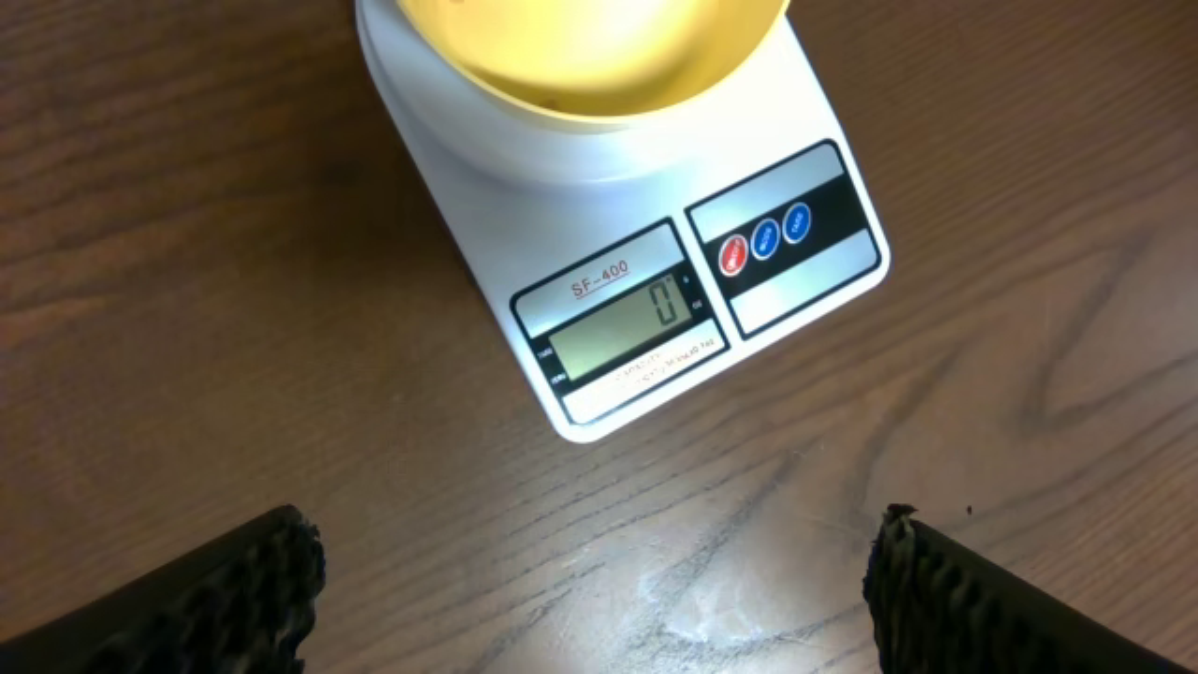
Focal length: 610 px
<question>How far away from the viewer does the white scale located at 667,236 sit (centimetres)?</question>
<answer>22.6 cm.</answer>
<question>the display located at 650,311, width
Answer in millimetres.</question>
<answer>18 mm.</answer>
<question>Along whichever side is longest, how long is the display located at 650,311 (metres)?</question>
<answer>0.050 m.</answer>
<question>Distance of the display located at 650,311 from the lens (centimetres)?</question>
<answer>22.7 cm.</answer>
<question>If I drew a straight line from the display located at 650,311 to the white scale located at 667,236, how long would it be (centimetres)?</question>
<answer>2.8 cm.</answer>
